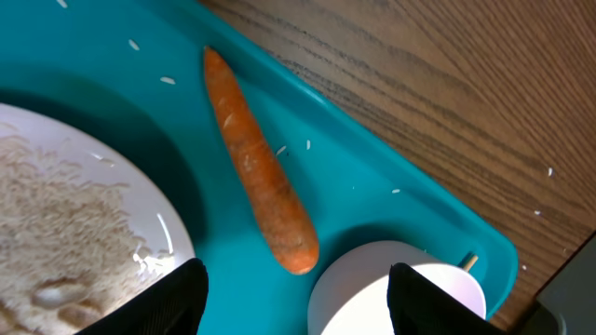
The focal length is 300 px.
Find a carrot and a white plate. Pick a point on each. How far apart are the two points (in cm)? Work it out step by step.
Carrot: pixel (284, 222), depth ≈ 16.0 cm
White plate: pixel (154, 220), depth ≈ 16.3 cm
Difference in the image plane ≈ 7.1 cm
Depth difference = 16.3 - 16.0 = 0.3 cm
Total distance = sqrt(difference in the image plane^2 + depth difference^2) = sqrt(7.1^2 + 0.3^2) = 7.1 cm
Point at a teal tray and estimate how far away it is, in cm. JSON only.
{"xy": [77, 77], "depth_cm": 13.9}
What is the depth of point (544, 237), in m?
0.264
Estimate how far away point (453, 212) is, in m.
0.213
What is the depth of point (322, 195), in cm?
19.1
